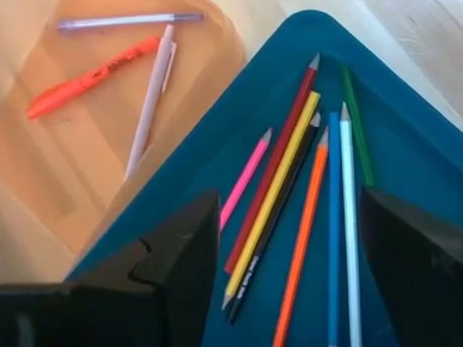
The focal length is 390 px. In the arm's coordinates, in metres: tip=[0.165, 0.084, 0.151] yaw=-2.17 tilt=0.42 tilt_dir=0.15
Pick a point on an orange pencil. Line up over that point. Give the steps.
Orange pencil: at (318, 166)
Spot straight below the gripper: (336, 149)
Gap right in the picture ≈ -0.012 m
Gap up in the picture ≈ -0.012 m
Picture right, in the arm's axes = (cos(yaw), sin(yaw)) = (cos(-2.17), sin(-2.17)) = (-0.564, -0.826)
Picture up, in the arm's axes = (-sin(yaw), cos(yaw)) = (0.826, -0.564)
Move = gap right × picture right + gap up × picture up = -0.012 × (-0.564, -0.826) + (-0.012) × (0.826, -0.564) = (-0.003, 0.017) m
Goal = tip + move = (0.165, 0.084) + (-0.003, 0.017) = (0.162, 0.101) m
Distance to move = √((-0.003)² + 0.017²) = 0.017 m
Lined up already (within 0.02 m)? 0.017 < 0.02, so yes
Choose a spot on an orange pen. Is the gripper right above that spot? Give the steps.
Orange pen: at (74, 87)
Spot straight below the gripper: (336, 149)
Gap right in the picture ≈ -0.213 m
Gap up in the picture ≈ 0.046 m
Picture right, in the arm's axes = (cos(yaw), sin(yaw)) = (cos(-2.17), sin(-2.17)) = (-0.564, -0.826)
Picture up, in the arm's axes = (-sin(yaw), cos(yaw)) = (0.826, -0.564)
Move = gap right × picture right + gap up × picture up = -0.213 × (-0.564, -0.826) + 0.046 × (0.826, -0.564) = (0.158, 0.150) m
Goal = tip + move = (0.165, 0.084) + (0.158, 0.150) = (0.323, 0.234) m
Distance to move = √(0.158² + 0.150²) = 0.218 m
Lined up (within 0.02 m)? 0.218 ≥ 0.02, so no
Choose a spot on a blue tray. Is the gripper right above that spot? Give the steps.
Blue tray: at (436, 169)
Spot straight below the gripper: (336, 149)
Gap right in the picture ≈ 0.063 m
Gap up in the picture ≈ -0.013 m
Picture right, in the arm's axes = (cos(yaw), sin(yaw)) = (cos(-2.17), sin(-2.17)) = (-0.564, -0.826)
Picture up, in the arm's axes = (-sin(yaw), cos(yaw)) = (0.826, -0.564)
Move = gap right × picture right + gap up × picture up = 0.063 × (-0.564, -0.826) + (-0.013) × (0.826, -0.564) = (-0.046, -0.045) m
Goal = tip + move = (0.165, 0.084) + (-0.046, -0.045) = (0.119, 0.039) m
Distance to move = √((-0.046)² + (-0.045)²) = 0.064 m
Lined up (within 0.02 m)? 0.064 ≥ 0.02, so no
